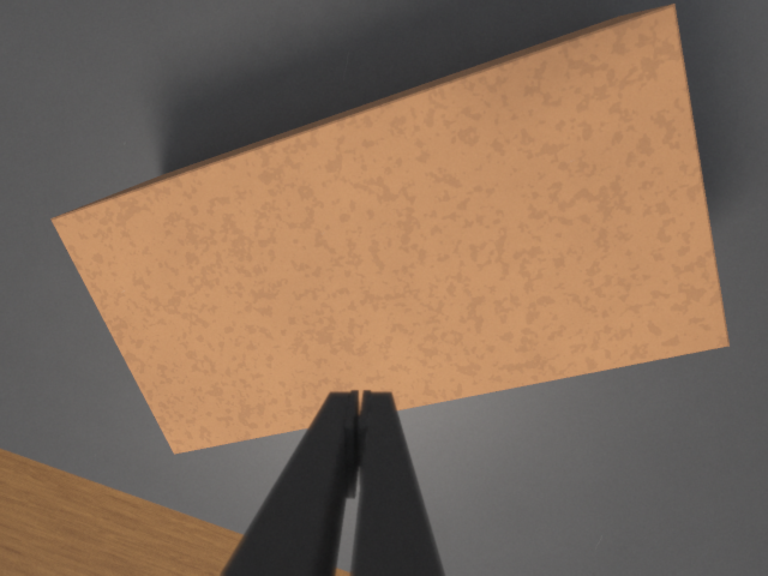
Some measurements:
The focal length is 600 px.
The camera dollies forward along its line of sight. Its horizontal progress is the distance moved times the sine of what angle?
About 24 degrees.
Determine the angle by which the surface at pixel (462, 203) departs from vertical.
About 90 degrees.
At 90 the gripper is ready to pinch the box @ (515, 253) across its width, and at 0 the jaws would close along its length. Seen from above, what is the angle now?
About 18 degrees.
